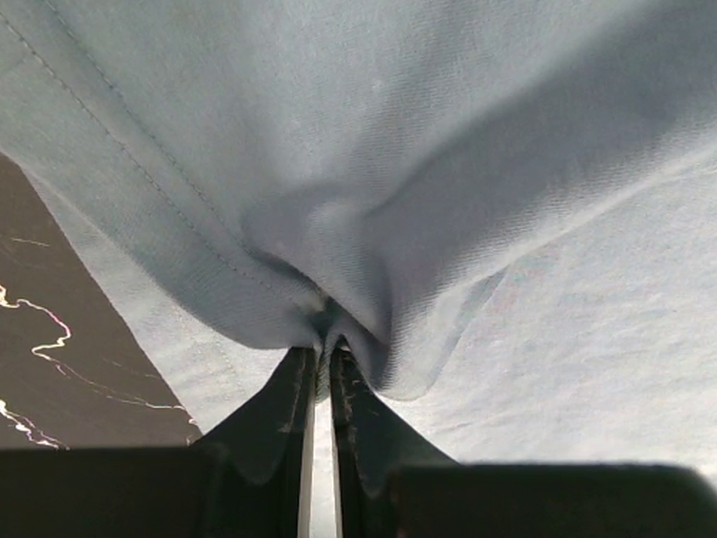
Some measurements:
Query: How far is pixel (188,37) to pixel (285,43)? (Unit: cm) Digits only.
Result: 1.9
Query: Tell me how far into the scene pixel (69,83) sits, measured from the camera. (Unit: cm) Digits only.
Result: 11.1
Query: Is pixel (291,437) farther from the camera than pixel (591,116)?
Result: nope
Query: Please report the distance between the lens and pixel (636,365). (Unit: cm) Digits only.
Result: 20.9
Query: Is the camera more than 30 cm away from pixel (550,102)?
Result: nope
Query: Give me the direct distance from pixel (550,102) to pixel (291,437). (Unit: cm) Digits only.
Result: 9.5
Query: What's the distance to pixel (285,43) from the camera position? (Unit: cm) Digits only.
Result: 11.4
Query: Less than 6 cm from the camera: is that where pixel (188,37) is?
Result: nope
